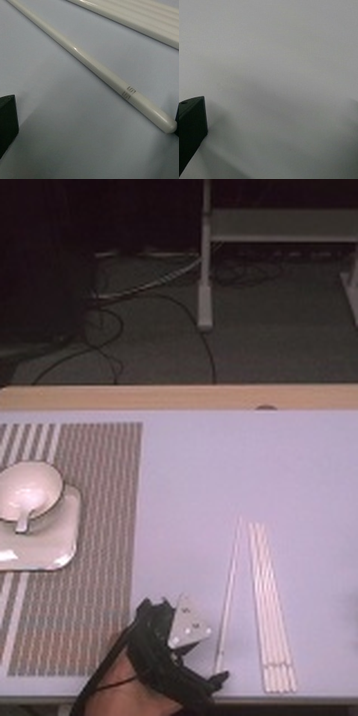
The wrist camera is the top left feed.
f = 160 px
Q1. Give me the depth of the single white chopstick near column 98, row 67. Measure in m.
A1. About 0.114 m.

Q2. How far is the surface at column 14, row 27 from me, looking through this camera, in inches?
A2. Somewhere near 5.1 in.

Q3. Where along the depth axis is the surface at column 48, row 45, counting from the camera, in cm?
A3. That's 12.3 cm.

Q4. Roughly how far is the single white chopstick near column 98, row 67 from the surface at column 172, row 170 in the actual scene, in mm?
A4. Roughly 75 mm.

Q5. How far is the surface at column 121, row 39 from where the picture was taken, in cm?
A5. Around 12.8 cm.

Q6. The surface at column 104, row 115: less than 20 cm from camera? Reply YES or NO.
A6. YES

